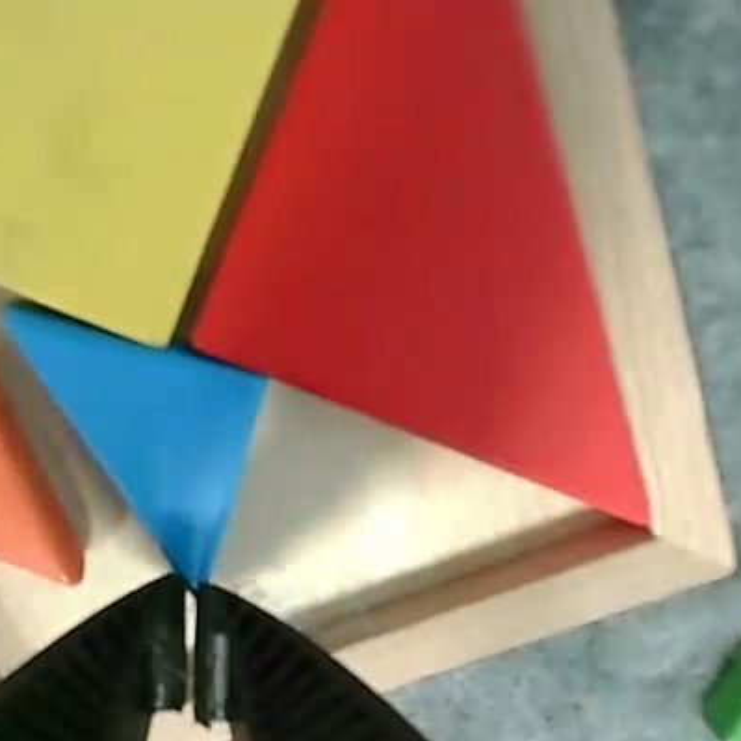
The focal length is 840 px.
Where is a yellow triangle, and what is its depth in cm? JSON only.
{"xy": [6, 130], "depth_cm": 9.5}
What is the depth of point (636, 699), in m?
0.135
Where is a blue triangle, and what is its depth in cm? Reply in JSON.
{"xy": [162, 420], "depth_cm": 10.6}
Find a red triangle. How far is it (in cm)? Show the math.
Location: (431, 240)
Edge pixels: (414, 432), (545, 104)
Size in pixels = √((545 − 414)² + (432 − 104)²) = 353 px
True size ≈ 4.1 cm
Depth = focal length × true size ÷ size in pixels = 840 × 4.1 ÷ 353 = 9.8 cm
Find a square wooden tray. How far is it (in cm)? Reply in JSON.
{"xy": [630, 314], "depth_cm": 10.5}
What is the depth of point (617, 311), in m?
0.105
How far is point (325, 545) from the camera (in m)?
0.123
